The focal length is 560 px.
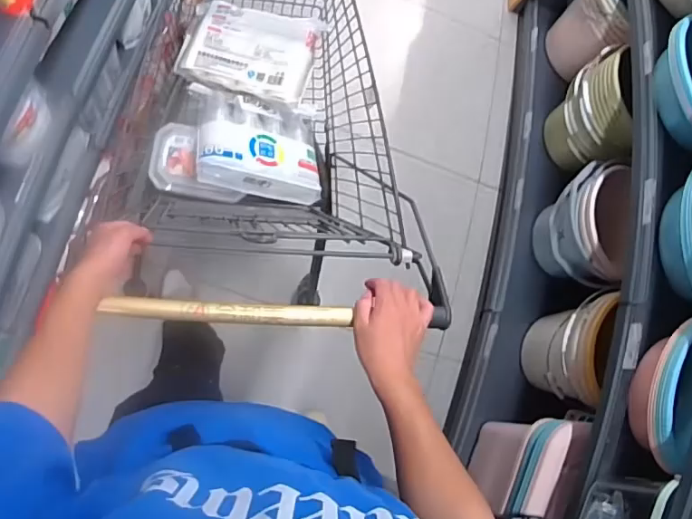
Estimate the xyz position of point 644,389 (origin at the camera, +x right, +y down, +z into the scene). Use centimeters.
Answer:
(70.2, 31.8, 114.5)

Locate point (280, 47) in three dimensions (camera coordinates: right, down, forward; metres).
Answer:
(-0.143, -0.486, 1.213)

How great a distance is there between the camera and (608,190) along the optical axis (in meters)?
1.507

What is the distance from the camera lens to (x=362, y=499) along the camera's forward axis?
18.10 inches

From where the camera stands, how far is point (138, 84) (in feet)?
4.282

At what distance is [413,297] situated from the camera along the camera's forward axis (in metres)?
0.768

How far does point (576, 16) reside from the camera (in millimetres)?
1728

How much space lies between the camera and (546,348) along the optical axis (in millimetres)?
1614

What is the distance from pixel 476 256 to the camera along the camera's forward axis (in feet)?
6.480

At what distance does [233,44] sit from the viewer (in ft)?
3.965

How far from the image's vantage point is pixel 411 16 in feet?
6.517

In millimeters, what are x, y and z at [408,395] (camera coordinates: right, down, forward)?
(80, 168, 675)

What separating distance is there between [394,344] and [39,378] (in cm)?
42.2
